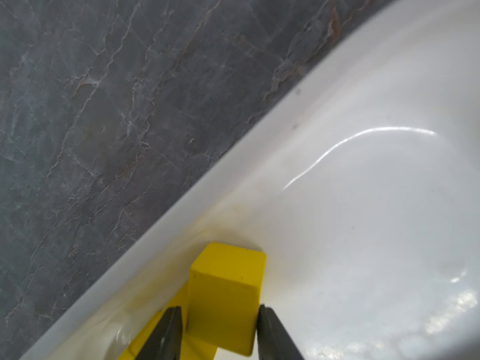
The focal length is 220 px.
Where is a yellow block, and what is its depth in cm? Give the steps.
Position in the image: (228, 269)
Edge pixels: (188, 292), (259, 303)
Size in the image = sqrt((259 - 188)^2 + (303 - 292)^2) = 72 px
True size ≈ 2.8 cm
Depth = focal length * true size / size in the image = 220 * 2.8 / 72 = 8.6 cm
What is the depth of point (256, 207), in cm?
11.0
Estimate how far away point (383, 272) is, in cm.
9.8
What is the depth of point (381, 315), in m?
0.101
